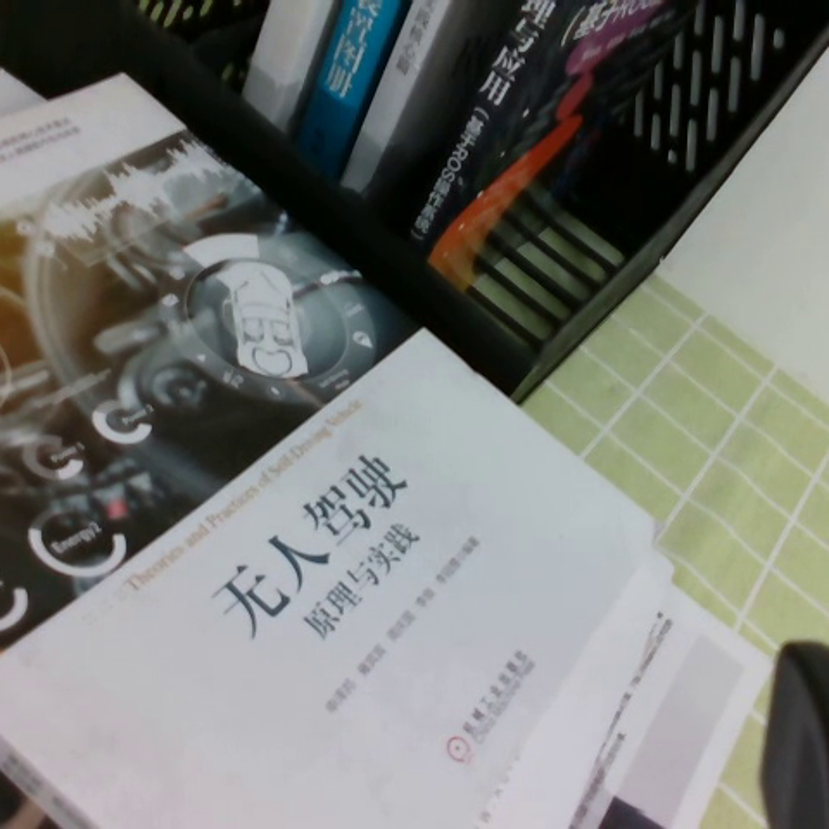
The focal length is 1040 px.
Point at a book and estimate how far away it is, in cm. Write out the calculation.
Position in the image: (356, 56)
Opposite edges: (320, 70), (373, 91)
Size in the image = √((373 - 320)² + (91 - 70)²) = 57 px
Actual size ≈ 2.1 cm
Distance from the camera = focal length · actual size / size in the image = 1040 · 2.1 / 57 = 38.3 cm
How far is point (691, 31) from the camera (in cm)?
49.0
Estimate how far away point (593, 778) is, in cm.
29.4
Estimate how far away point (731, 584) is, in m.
0.436
